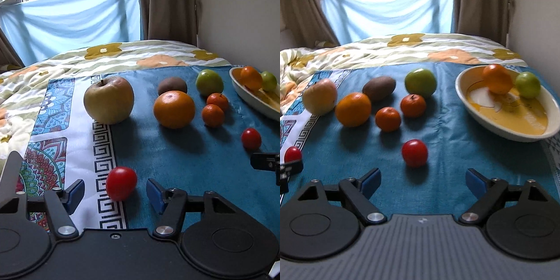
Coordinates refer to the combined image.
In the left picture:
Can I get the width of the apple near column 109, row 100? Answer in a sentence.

I'd say 7.2 cm.

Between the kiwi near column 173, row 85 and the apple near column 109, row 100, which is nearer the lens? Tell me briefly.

the apple

